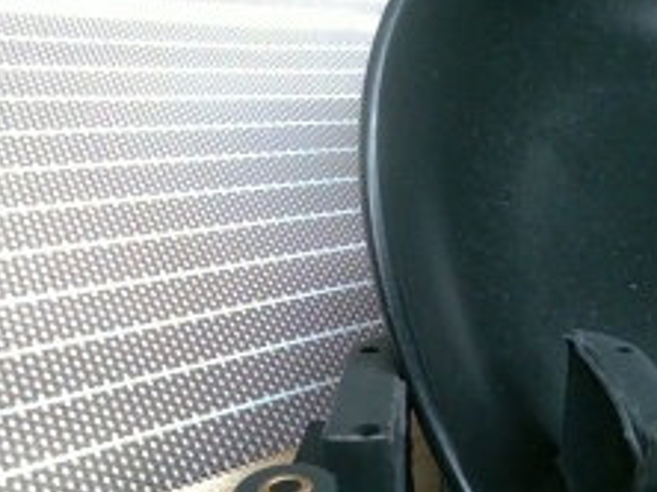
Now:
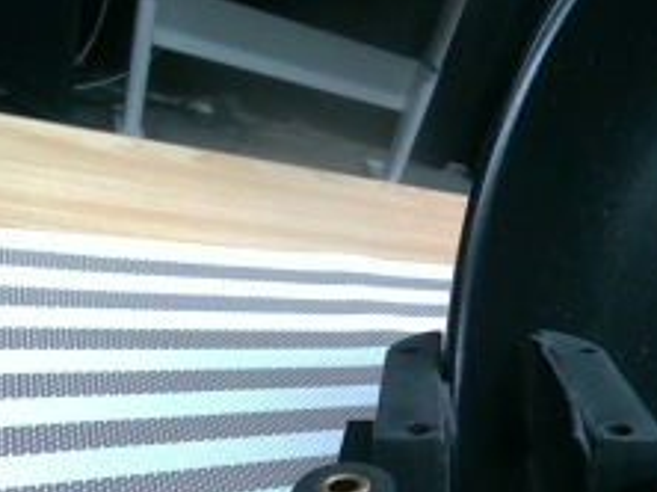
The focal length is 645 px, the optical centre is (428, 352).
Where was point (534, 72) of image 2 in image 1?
moved
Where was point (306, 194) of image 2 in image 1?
out of view
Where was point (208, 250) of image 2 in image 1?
out of view
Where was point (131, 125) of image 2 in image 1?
out of view
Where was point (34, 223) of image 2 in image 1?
out of view
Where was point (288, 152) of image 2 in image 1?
out of view
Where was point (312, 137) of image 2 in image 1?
out of view
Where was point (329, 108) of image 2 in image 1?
out of view
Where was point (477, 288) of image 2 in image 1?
moved
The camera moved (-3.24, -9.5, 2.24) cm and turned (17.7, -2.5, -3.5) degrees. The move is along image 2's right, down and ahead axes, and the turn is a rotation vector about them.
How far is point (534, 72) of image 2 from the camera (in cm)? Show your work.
Match in image 1: it moved, so can't triangulate
Depth ≈ 10.7 cm
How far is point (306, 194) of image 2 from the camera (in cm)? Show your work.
Match in image 1: out of view, so can't triangulate
Depth ≈ 37.5 cm
